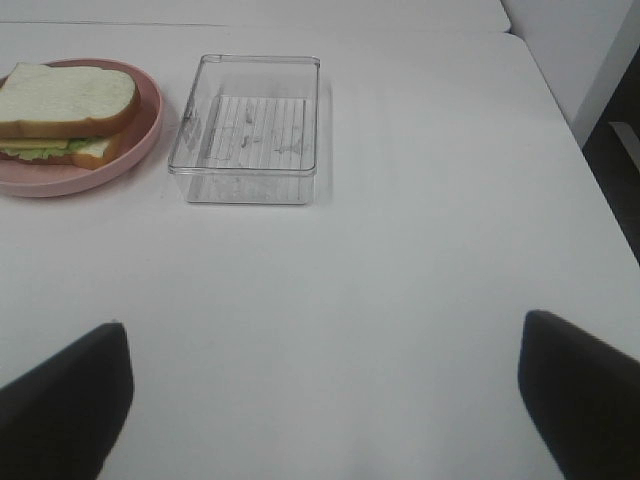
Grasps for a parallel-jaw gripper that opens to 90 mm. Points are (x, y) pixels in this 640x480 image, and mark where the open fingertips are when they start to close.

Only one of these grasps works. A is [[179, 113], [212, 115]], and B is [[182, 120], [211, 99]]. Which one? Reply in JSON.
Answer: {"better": "A", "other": "slips"}

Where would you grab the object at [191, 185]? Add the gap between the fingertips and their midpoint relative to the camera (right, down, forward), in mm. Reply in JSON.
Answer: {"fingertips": [[178, 123], [207, 125]], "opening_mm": 30, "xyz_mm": [-131, -100, 515]}

